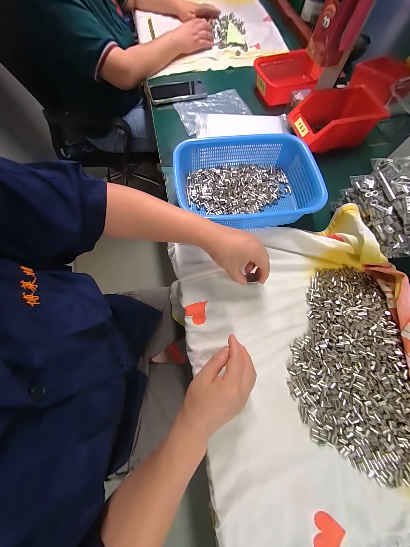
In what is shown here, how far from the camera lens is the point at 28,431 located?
0.157 m

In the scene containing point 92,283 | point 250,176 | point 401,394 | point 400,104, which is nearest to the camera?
point 92,283

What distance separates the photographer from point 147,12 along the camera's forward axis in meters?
0.719

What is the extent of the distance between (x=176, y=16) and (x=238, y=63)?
1.217ft

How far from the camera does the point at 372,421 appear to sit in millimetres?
276

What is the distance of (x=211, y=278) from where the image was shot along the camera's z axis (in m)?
0.355

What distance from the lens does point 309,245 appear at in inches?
13.87

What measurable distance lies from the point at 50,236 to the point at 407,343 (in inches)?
21.05

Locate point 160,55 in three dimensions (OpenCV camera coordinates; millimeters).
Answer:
(-139, -687, 566)

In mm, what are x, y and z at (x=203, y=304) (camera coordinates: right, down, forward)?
(-3, 59, 341)

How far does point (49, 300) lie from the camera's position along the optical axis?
0.651 feet

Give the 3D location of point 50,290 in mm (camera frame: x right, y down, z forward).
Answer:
(-177, 20, 206)

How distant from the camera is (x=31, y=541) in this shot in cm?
12.9

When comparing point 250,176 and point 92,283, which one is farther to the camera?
point 250,176

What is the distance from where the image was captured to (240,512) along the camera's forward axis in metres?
0.252

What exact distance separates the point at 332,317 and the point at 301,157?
34.3cm

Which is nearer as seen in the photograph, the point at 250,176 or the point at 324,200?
the point at 324,200

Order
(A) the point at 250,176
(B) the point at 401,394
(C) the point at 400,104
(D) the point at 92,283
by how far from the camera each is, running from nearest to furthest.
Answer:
(D) the point at 92,283 < (B) the point at 401,394 < (A) the point at 250,176 < (C) the point at 400,104

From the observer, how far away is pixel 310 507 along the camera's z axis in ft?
0.837

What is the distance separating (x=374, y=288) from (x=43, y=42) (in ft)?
3.530

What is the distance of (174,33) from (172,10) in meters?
0.298

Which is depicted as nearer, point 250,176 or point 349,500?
point 349,500

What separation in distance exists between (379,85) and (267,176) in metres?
0.453
